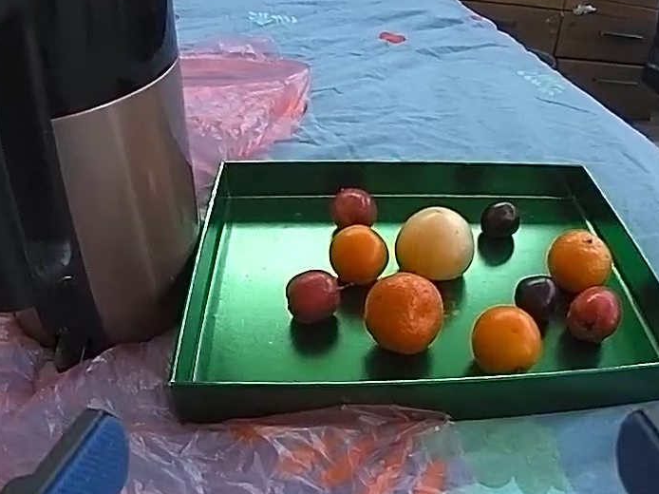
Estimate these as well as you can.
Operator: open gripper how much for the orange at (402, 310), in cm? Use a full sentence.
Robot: To fit around the orange at (402, 310), the fingers should spread 4.4 cm.
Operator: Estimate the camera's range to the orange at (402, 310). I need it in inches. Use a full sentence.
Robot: From where the picture was taken, the orange at (402, 310) is about 12.6 in away.
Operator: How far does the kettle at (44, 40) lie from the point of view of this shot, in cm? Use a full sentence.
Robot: The kettle at (44, 40) lies at roughly 21.5 cm from the camera.
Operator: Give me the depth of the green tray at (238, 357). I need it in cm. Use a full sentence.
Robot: The camera is separated from the green tray at (238, 357) by 33.0 cm.
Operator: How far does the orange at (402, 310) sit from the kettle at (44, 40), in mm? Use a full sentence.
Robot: The segment joining the kettle at (44, 40) and the orange at (402, 310) has a length of 228 mm.
